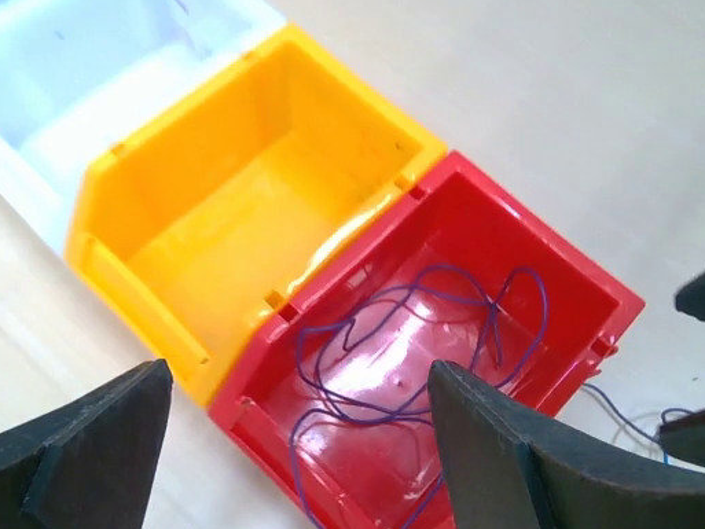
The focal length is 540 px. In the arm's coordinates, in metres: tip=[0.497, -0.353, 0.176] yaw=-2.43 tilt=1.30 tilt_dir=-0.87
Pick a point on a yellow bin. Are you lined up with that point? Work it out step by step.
Yellow bin: pixel (210, 215)
Spot straight below the gripper: (306, 455)
Offset right in the picture ≈ -0.061 m
Offset up in the picture ≈ 0.147 m
Picture right, in the arm's axes = (cos(yaw), sin(yaw)) = (cos(-2.43), sin(-2.43)) = (-0.757, -0.653)
Picture up, in the arm's axes = (-sin(yaw), cos(yaw)) = (0.653, -0.757)
Move = offset right * picture right + offset up * picture up = -0.061 * (-0.757, -0.653) + 0.147 * (0.653, -0.757) = (0.142, -0.071) m
New position = tip + move = (0.497, -0.353) + (0.142, -0.071) = (0.639, -0.424) m
Length of the move = sqrt(0.142^2 + (-0.071)^2) = 0.159 m
Lined up (within 0.02 m)? 0.159 >= 0.02, so no
